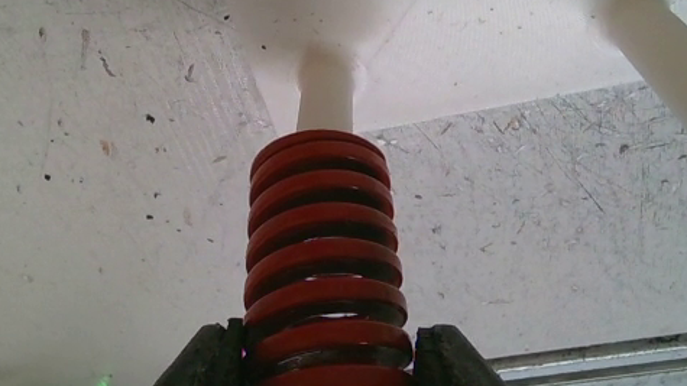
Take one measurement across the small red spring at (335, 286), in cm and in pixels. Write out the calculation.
Actual span ≈ 2.7 cm
Edge pixels: (246, 286), (398, 286)
Apparent span = 398 - 246 = 152 px
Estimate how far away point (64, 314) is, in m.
0.250
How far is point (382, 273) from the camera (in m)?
0.101
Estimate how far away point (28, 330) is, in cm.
25.8
